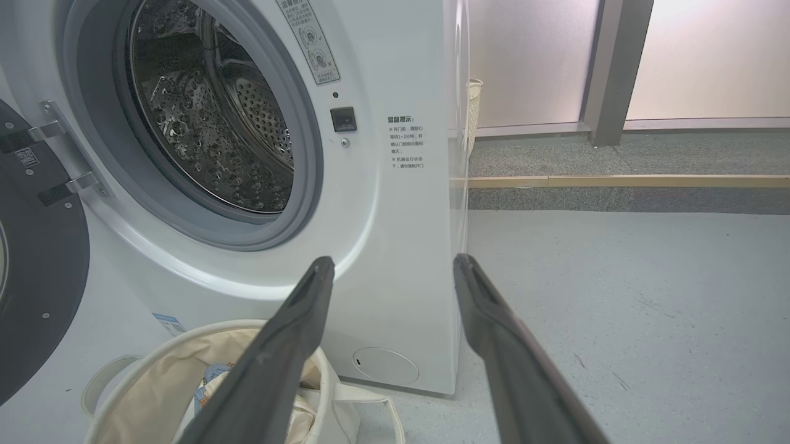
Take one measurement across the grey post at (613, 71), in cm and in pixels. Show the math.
Physical size ≈ 15.8 cm
Endpoints: (589, 67), (636, 75)
Apparent size = √((636 − 589)² + (75 − 67)²) = 48 px
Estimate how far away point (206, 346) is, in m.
0.468
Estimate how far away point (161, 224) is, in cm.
45.7
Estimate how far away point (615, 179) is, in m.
0.865
